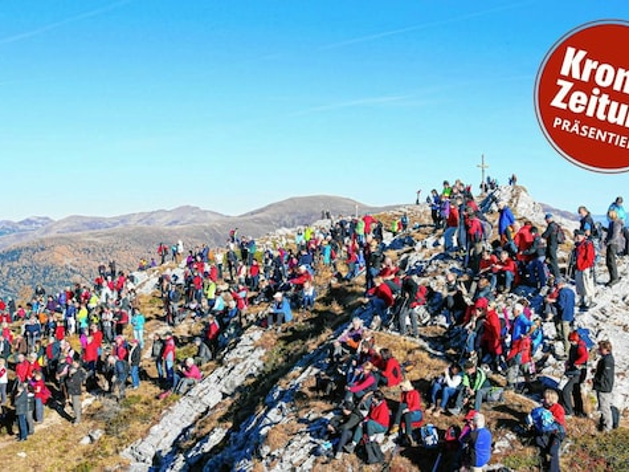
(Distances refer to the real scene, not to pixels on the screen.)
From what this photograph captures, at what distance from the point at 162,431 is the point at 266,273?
1875 cm

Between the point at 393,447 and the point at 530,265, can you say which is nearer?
the point at 393,447

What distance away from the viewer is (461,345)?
20.6m

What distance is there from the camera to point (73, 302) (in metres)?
36.9

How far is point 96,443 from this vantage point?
23.0m

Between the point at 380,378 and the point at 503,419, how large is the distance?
3.81m

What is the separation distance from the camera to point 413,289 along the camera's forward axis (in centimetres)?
2130

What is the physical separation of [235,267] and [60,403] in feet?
69.0

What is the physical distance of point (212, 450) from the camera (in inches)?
811

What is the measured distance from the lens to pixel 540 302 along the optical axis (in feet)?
71.3

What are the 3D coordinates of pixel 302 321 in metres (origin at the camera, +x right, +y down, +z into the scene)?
(-0.68, 4.79, 29.31)

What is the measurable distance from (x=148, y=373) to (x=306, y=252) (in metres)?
15.2

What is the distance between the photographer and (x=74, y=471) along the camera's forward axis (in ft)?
69.4

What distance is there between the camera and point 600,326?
67.1 ft

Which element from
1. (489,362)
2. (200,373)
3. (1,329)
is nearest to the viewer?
(489,362)

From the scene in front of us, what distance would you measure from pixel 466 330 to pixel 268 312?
13.3 m

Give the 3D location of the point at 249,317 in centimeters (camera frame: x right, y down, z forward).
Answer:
(-409, 512, 3273)

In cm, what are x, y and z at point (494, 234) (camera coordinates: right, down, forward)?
(1158, -12, 3430)

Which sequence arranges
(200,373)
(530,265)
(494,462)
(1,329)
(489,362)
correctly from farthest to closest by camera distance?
(1,329), (200,373), (530,265), (489,362), (494,462)

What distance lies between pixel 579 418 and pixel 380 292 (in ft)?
30.1

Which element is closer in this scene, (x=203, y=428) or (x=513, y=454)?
(x=513, y=454)

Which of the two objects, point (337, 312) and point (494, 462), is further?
point (337, 312)

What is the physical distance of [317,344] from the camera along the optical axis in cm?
2488
